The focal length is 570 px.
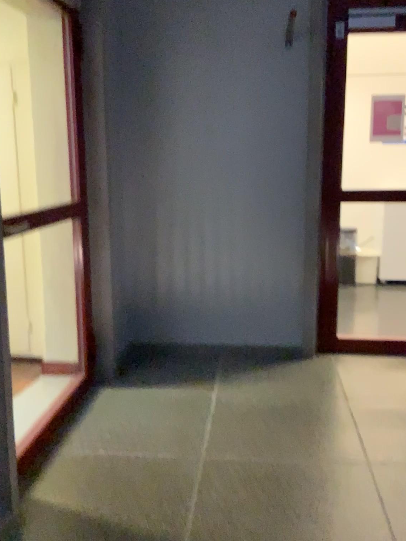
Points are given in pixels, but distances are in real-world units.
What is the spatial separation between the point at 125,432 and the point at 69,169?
4.83ft

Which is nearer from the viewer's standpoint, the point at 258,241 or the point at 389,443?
the point at 389,443

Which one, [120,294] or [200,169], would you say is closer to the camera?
[200,169]

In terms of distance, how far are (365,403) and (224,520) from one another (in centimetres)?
125

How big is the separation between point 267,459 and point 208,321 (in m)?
1.45

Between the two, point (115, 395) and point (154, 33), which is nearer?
point (115, 395)

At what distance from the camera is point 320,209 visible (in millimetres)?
3692

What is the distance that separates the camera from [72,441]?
8.80 ft

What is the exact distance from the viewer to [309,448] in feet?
8.58

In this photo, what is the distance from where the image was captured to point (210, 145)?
3634 millimetres

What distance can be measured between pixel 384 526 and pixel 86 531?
1063 millimetres

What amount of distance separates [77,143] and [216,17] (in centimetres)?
119

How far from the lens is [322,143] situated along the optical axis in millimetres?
3626

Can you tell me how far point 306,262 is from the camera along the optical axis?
3.73 m

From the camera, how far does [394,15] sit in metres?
3.43

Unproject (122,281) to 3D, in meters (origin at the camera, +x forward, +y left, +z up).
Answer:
(3.89, 0.55, -0.07)

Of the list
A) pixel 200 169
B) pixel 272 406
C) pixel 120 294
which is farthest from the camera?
pixel 120 294

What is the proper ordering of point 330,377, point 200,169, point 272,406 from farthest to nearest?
point 200,169 → point 330,377 → point 272,406

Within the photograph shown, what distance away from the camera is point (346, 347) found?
12.7 ft

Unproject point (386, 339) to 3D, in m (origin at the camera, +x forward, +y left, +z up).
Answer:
(3.98, -1.27, -0.48)

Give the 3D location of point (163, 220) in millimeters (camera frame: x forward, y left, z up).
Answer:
(3770, 265, 334)

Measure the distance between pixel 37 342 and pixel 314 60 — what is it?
8.09 ft

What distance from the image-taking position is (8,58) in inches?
131
